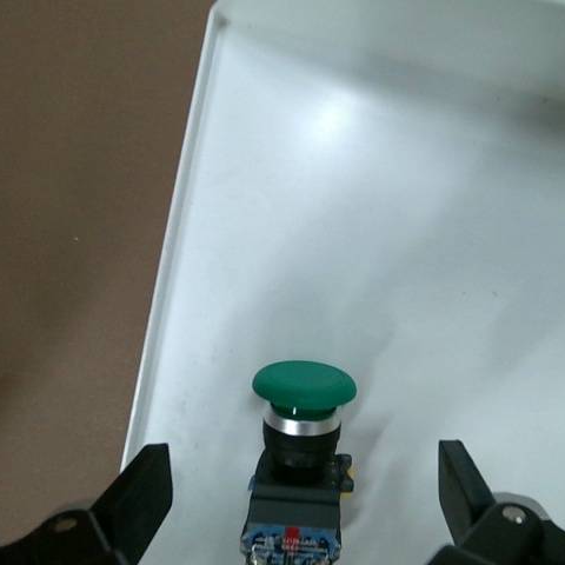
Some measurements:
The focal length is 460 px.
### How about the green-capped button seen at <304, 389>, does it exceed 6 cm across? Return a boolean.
false

